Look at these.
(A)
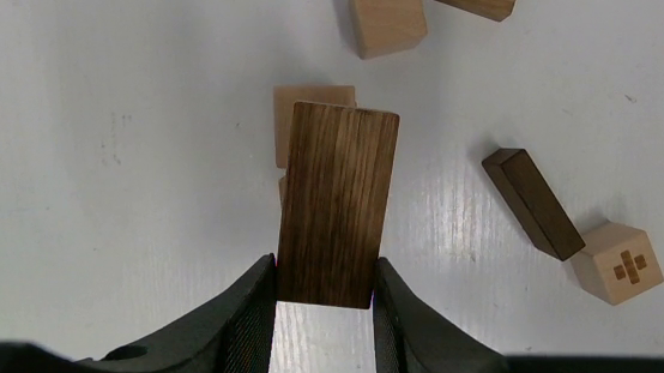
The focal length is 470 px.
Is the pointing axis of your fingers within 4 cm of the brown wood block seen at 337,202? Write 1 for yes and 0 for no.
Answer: 1
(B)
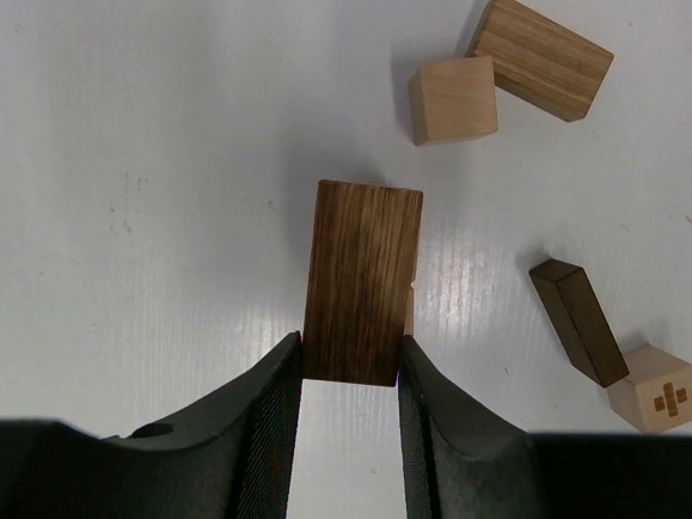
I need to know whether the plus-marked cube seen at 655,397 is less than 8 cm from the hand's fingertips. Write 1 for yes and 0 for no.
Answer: 0
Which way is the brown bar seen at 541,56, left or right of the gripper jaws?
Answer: right
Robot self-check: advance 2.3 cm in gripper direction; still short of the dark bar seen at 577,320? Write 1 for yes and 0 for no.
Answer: 1
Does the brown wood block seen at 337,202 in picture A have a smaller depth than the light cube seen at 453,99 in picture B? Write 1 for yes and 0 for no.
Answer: 1
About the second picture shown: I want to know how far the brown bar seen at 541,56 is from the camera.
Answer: 20.0 cm
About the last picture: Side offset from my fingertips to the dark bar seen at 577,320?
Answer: 10.0 cm right
